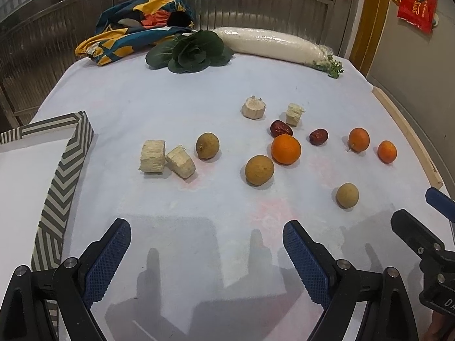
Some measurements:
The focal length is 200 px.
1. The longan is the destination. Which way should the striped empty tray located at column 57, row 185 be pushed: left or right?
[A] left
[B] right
[B] right
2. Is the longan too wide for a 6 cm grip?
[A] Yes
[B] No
[B] No
